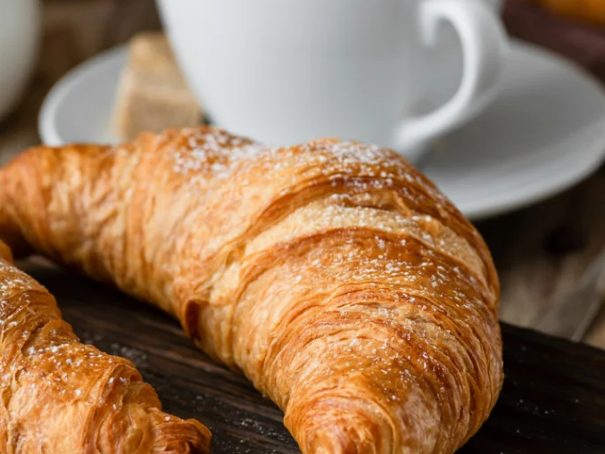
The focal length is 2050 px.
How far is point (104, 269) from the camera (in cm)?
45.0
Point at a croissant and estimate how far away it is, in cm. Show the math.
Position in the image: (288, 281)
Endpoints: (32, 149), (496, 394)
Size in the image = sqrt((496 - 32)^2 + (394 - 149)^2) = 525 px
Real size ≈ 10.7 cm
Depth = focal length * real size / size in the image = 2050 * 10.7 / 525 = 41.8 cm
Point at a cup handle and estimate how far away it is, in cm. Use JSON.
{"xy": [476, 66], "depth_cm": 50.3}
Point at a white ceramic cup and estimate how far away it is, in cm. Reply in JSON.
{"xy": [334, 12], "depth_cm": 50.5}
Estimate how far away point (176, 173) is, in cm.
44.0
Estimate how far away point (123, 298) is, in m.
0.45
